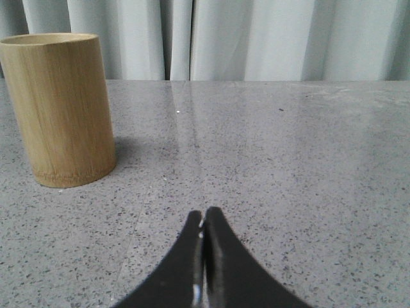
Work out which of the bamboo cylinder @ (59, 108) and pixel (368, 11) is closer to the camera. bamboo cylinder @ (59, 108)
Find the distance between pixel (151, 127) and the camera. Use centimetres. 42.9
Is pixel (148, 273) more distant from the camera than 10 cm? Yep
